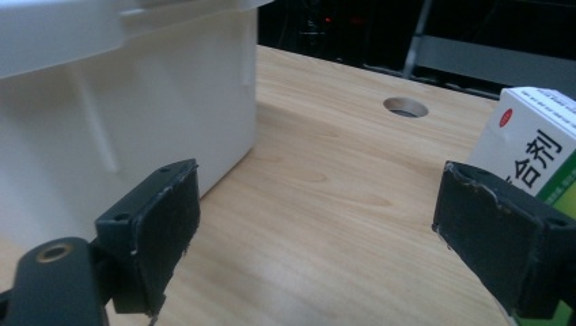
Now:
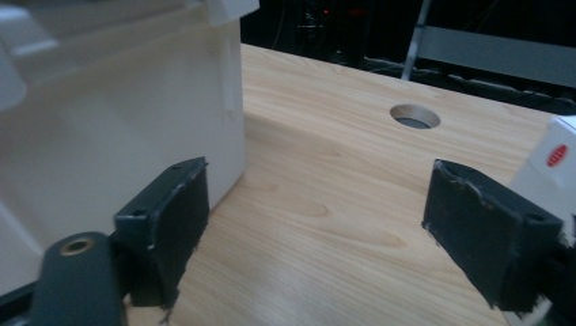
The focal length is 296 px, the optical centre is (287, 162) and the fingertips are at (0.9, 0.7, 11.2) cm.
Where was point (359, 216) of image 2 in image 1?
[353, 183]
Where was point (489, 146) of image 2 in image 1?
[470, 132]
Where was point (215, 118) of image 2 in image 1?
[234, 92]
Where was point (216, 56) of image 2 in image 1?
[239, 38]
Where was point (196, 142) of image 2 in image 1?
[217, 112]
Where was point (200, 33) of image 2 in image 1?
[228, 16]
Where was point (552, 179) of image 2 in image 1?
[502, 137]
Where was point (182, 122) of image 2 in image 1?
[210, 90]
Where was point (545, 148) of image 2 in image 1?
[498, 114]
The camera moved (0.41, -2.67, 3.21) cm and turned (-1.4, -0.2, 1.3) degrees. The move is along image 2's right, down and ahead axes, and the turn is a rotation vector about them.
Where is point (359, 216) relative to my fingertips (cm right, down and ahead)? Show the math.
Same point in image 1: (353, 183)
Lens distortion: small
Corrected for the turn = (353, 183) rotated by (1.4, 0.2, -1.3) degrees = (354, 174)
Parallax in y = 174 − 216 = -42 px
Pixels from centre = 174 − 162 = 12 px
Depth = (focal length × move down − pixels from centre × move ahead) / parallax = (296 × (-2.67) − 12 × 3.21) / (-42) = (-790.32 − 38.52) / (-42) = -828.84 / (-42) = 19.7 cm
Right of the camera = (x − centre x) × depth / focal length = (359 − 287) × 19.7 / 296 = 4.8 cm
Down from the camera = (y − centre y) × depth / focal length = (216 − 162) × 19.7 / 296 = 3.6 cm
From the fingertips = (right, down, depth) − fingertips = (4.8, 3.6, 19.7) − (0.9, 0.7, 11.2) = (3.9, 2.9, 8.5) cm
Between the fingers? no
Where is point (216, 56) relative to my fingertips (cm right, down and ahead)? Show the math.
Same point in image 1: (239, 38)
Lens distortion: small
Corrected for the turn = (239, 38) rotated by (1.4, 0.2, -1.3) degrees = (237, 31)
Parallax in y = 31 − 56 = -25 px
Pixels from centre = 31 − 162 = -131 px
Depth = (focal length × move down − pixels from centre × move ahead) / parallax = (296 × (-2.67) − (-131) × 3.21) / (-25) = (-790.32 − (-420.51)) / (-25) = -369.81 / (-25) = 14.8 cm
Right of the camera = (x − centre x) × depth / focal length = (216 − 287) × 14.8 / 296 = -3.5 cm
Down from the camera = (y − centre y) × depth / focal length = (56 − 162) × 14.8 / 296 = -5.3 cm
From the fingertips = (right, down, depth) − fingertips = (-3.5, -5.3, 14.8) − (0.9, 0.7, 11.2) = (-4.4, -6.0, 3.6) cm
Between the fingers? no
